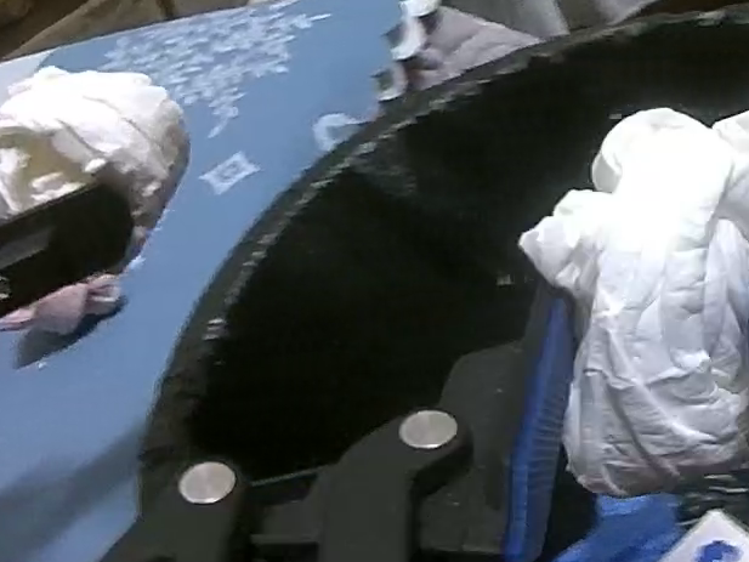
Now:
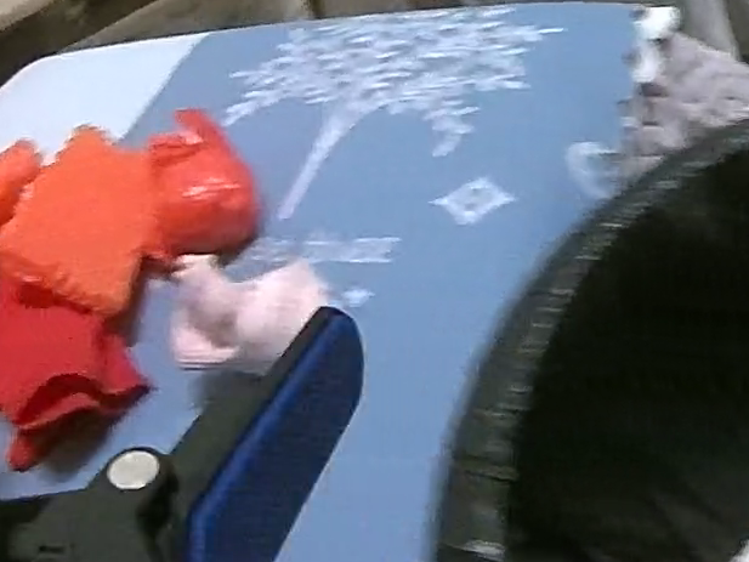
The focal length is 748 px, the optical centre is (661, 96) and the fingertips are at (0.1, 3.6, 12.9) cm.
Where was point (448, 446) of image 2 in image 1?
[162, 372]
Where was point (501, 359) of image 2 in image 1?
[210, 300]
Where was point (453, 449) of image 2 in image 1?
[165, 376]
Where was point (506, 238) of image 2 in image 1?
[246, 202]
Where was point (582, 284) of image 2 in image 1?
[281, 236]
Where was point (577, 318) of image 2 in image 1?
[277, 265]
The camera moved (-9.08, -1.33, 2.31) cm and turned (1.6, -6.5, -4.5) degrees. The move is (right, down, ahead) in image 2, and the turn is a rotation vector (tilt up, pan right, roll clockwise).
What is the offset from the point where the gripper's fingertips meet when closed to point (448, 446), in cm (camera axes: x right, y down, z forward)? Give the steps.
Same point in image 1: (162, 372)
Lens distortion: too large to triangulate
Estimated depth ≈ 19.3 cm
Right of the camera ≈ -6.1 cm
Down from the camera ≈ 10.1 cm
Offset = (right, down, depth) - fingertips = (-6.1, 10.1, 19.3) - (0.1, 3.6, 12.9) = (-6.2, 6.5, 6.4) cm
Would closing now pinch that exact spot? no
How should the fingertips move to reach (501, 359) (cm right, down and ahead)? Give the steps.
Same point in image 1: (210, 300)
Lens distortion: too large to triangulate
Estimated depth ≈ 22.0 cm
Right of the camera ≈ -5.0 cm
Down from the camera ≈ 8.2 cm
Offset = (right, down, depth) - fingertips = (-5.0, 8.2, 22.0) - (0.1, 3.6, 12.9) = (-5.1, 4.6, 9.1) cm
Would closing now pinch that exact spot? no
